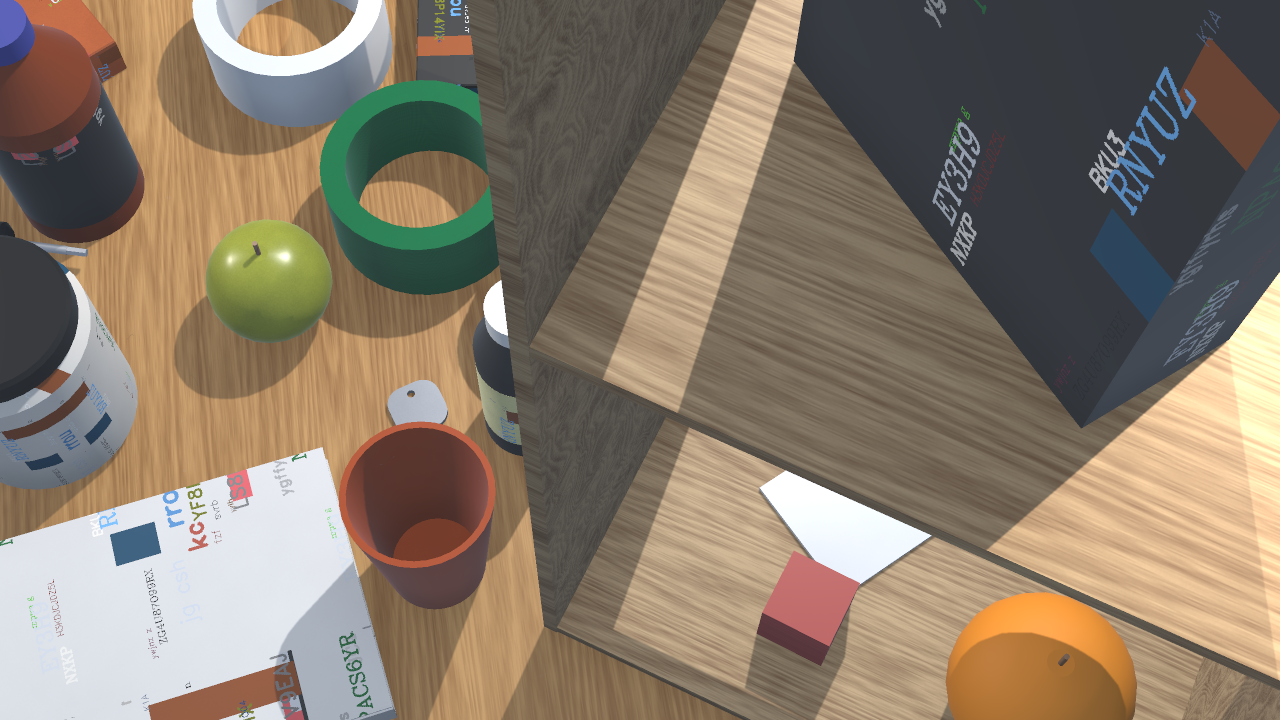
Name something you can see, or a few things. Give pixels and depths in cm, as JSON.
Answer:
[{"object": "key", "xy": [418, 404], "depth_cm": 85.3}]

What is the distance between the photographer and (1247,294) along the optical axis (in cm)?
49.0

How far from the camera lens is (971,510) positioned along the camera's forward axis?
0.504 metres

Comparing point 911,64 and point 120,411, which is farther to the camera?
point 120,411

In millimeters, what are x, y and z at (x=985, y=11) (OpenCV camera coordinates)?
(92, -92, 448)

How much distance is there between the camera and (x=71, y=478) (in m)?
0.825

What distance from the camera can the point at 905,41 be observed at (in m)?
0.495

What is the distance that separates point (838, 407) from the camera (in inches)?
20.40

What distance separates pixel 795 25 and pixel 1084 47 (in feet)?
0.584

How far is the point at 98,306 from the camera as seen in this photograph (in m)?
0.877

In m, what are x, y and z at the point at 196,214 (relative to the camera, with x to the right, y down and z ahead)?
(-0.237, -0.078, 0.902)

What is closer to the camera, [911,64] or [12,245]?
[911,64]

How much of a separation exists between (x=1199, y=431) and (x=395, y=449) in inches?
14.67

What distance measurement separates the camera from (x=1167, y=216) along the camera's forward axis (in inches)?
16.47

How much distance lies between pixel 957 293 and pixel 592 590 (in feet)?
1.071

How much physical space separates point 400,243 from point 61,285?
0.165m

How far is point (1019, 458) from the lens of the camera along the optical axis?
51.2 centimetres

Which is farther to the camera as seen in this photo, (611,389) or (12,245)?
(12,245)
